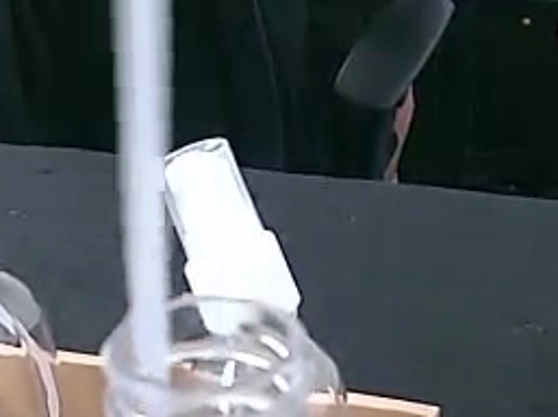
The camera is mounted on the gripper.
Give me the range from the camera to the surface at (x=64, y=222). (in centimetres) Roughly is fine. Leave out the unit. 44
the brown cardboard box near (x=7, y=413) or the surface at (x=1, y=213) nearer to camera brown cardboard box near (x=7, y=413)
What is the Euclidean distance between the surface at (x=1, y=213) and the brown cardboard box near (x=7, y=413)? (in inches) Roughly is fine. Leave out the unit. 8
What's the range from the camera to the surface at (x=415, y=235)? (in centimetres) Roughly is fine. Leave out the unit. 41
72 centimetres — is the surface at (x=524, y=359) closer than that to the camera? Yes.
